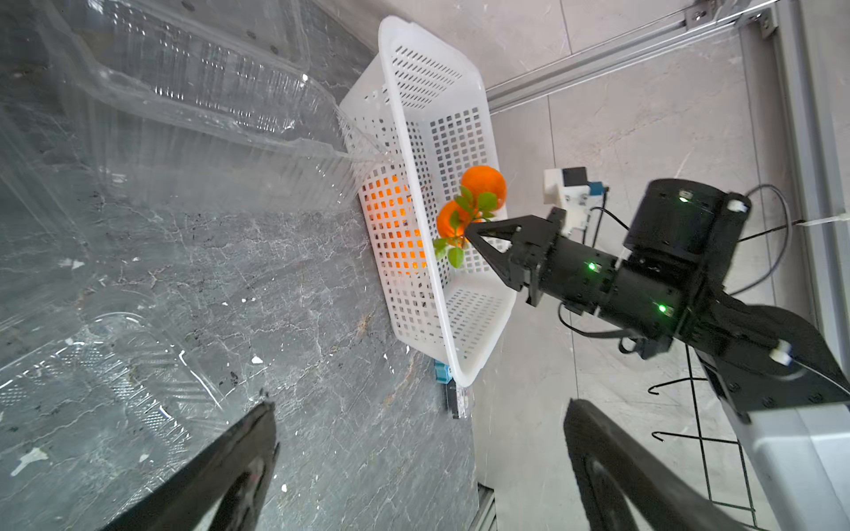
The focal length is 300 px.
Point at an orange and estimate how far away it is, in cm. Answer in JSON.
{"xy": [482, 179], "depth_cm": 34.5}
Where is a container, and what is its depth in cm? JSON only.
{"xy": [414, 102], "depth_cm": 42.2}
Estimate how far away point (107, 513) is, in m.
0.165
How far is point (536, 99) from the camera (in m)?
0.546
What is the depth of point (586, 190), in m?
0.315
